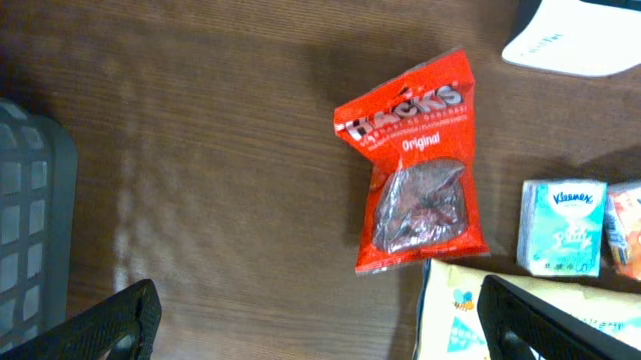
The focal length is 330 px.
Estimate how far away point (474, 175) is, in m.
0.276
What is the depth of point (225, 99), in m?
0.283
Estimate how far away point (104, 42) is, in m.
0.283
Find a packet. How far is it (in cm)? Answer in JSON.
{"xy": [406, 124], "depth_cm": 22.3}
